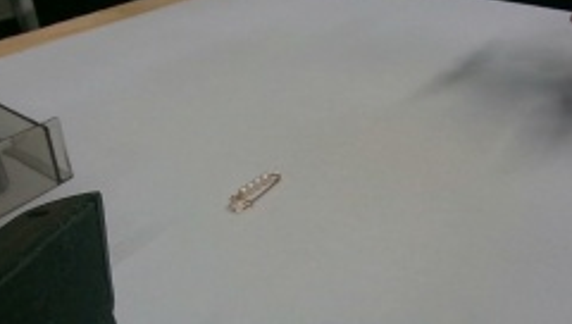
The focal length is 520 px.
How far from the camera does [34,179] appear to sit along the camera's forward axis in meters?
0.220

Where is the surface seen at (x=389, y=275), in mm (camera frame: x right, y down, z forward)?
(46, 51, 227)

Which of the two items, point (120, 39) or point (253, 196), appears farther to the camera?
point (120, 39)

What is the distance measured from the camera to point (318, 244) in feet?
0.806

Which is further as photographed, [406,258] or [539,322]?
[406,258]

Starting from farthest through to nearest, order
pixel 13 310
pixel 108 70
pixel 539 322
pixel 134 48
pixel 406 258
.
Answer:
1. pixel 134 48
2. pixel 108 70
3. pixel 406 258
4. pixel 539 322
5. pixel 13 310

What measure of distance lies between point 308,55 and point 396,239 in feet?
0.782

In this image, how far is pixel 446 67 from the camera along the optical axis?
0.424 metres

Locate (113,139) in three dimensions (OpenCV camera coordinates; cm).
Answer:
(-10.7, -1.4, 33.0)

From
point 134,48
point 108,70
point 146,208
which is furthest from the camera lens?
point 134,48

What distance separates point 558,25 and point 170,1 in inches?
17.03

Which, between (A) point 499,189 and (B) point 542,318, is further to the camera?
(A) point 499,189

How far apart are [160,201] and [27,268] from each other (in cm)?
20.9

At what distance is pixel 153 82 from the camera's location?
0.403 m

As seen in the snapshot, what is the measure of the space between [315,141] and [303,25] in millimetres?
226

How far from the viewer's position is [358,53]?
452mm

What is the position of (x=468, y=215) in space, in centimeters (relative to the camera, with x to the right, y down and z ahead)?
(9.4, 2.8, 26.2)

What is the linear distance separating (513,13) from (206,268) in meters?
0.464

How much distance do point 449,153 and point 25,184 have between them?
0.228 m

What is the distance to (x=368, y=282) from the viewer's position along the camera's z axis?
0.735 feet

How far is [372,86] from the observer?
39.3cm

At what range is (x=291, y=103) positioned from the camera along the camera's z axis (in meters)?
0.371

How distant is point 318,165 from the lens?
0.995 feet
